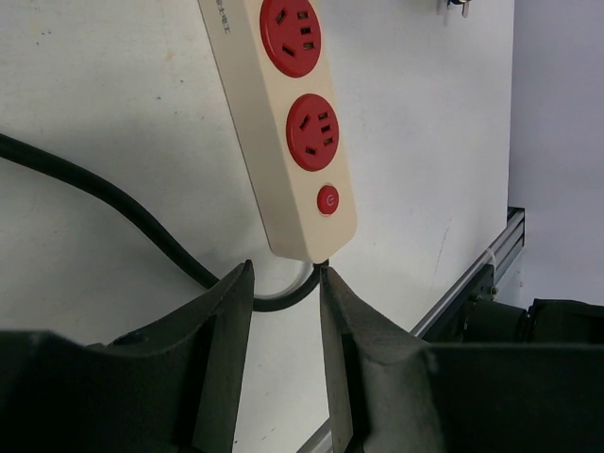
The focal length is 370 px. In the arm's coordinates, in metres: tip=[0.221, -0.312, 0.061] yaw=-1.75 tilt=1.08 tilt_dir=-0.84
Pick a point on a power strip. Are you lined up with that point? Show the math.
Power strip: pixel (267, 42)
Where the gripper would land, going straight down: (214, 257)
Gap right in the picture: about 0.004 m
Gap up in the picture: about 0.093 m
Picture right, in the arm's axes = (cos(yaw), sin(yaw)) = (cos(-1.75), sin(-1.75)) = (-0.178, -0.984)
Picture up, in the arm's axes = (-sin(yaw), cos(yaw)) = (0.984, -0.178)
Move = gap right * picture right + gap up * picture up = 0.004 * (-0.178, -0.984) + 0.093 * (0.984, -0.178) = (0.091, -0.020) m
New position = tip + move = (0.221, -0.312) + (0.091, -0.020) = (0.312, -0.332) m
Length of the move = sqrt(0.091^2 + (-0.020)^2) = 0.093 m
Lined up (within 0.02 m)? 0.093 >= 0.02, so no
